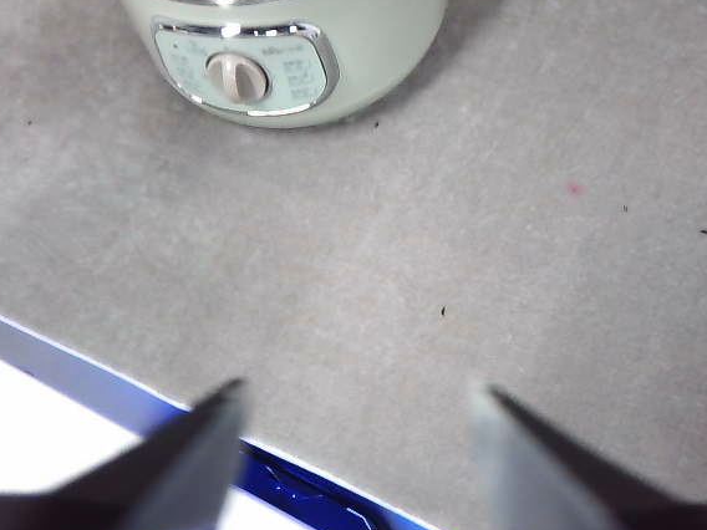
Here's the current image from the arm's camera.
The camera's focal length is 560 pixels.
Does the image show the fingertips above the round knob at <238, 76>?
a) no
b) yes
a

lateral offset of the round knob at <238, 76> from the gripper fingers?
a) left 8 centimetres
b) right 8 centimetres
a

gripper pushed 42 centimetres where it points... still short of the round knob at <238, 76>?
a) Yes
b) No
b

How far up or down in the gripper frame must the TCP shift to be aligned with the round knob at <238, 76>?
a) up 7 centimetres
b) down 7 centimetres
a

